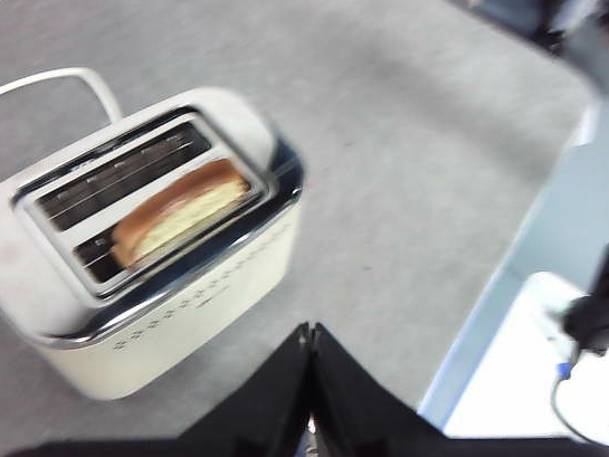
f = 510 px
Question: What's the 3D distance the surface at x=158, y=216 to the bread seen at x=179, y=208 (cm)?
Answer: Roughly 1.7 cm in a straight line.

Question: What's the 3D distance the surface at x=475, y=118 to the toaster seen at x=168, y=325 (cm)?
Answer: Roughly 54.7 cm in a straight line.

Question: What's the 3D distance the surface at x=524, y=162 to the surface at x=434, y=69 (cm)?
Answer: Roughly 20.0 cm in a straight line.

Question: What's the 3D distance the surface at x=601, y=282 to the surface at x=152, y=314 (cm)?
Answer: Roughly 49.3 cm in a straight line.

